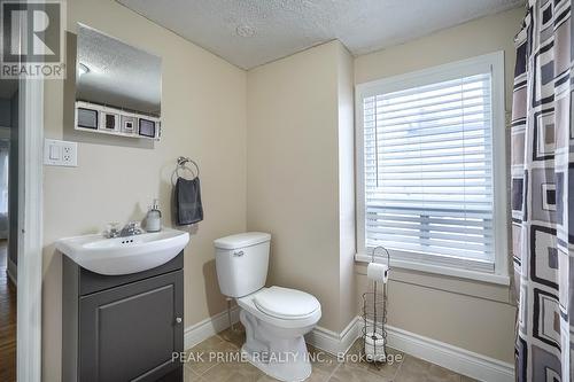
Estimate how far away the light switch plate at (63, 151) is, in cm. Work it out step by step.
Opposite edges: (44, 153), (78, 153)
Physical size ≈ 17.0 cm
Size in pixels = 78 − 44 = 34 px
Focal length ≈ 260 px
Depth = focal length × physical size ÷ size in pixels = 260 × 17.0 ÷ 34 = 130.0 cm
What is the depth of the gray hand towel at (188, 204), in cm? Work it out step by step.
Opposite edges: (182, 177), (184, 226)
Physical size ≈ 33.2 cm
Size in pixels = √((184 − 182)² + (226 − 177)²) = 49 px
Depth = focal length × physical size ÷ size in pixels = 260 × 33.2 ÷ 49 = 176.2 cm
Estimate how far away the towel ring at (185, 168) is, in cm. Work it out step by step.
Opposite edges: (171, 184), (198, 165)
Physical size ≈ 23.1 cm
Size in pixels = √((198 − 171)² + (184 − 165)²) = 33 px
Depth = focal length × physical size ÷ size in pixels = 260 × 23.1 ÷ 33 = 182.0 cm
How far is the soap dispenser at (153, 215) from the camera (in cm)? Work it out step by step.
Opposite edges: (154, 199), (152, 232)
Physical size ≈ 20.1 cm
Size in pixels = √((154 − 152)² + (232 − 199)²) = 33 px
Depth = focal length × physical size ÷ size in pixels = 260 × 20.1 ÷ 33 = 158.4 cm
